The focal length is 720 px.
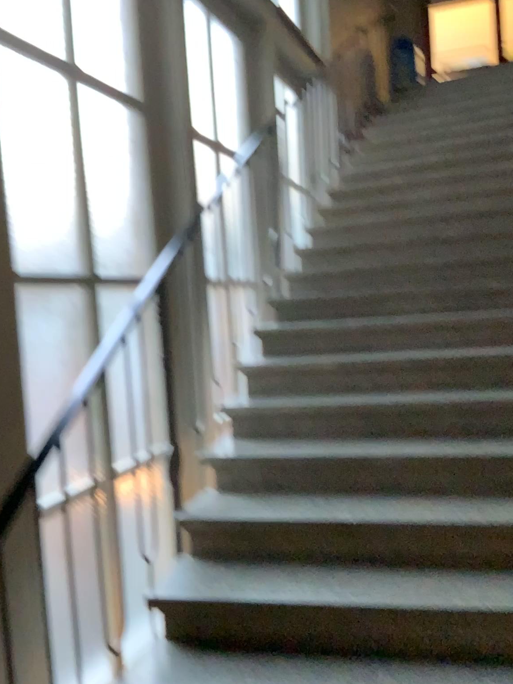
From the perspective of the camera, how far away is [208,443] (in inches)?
145

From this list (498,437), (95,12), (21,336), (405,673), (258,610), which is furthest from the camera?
(95,12)

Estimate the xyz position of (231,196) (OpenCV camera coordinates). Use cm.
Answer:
(-14, -81, 399)

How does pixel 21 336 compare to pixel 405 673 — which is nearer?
pixel 405 673

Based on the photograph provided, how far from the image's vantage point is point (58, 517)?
201cm

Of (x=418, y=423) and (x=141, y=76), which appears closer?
(x=418, y=423)

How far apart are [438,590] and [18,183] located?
2.05 m

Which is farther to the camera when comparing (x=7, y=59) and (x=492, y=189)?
(x=492, y=189)

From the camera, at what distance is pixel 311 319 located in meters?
3.94

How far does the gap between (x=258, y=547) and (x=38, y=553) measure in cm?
84

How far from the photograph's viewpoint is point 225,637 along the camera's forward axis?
2.31 meters

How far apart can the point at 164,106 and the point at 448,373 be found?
195 cm

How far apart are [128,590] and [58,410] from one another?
75 centimetres

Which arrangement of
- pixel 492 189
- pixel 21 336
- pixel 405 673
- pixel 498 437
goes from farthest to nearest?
1. pixel 492 189
2. pixel 498 437
3. pixel 21 336
4. pixel 405 673

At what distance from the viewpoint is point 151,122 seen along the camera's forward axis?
368cm

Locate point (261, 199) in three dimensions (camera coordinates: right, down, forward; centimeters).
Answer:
(3, -93, 465)

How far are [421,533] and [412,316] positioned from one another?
1479 mm

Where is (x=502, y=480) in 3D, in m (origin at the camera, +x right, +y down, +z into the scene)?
(0.88, 0.49, 2.58)

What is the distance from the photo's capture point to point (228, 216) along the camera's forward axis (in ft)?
13.0

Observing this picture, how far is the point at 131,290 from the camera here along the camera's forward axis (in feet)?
10.8

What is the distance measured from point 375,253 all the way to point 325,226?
0.68 meters

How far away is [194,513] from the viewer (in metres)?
2.65

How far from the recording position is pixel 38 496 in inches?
81.7
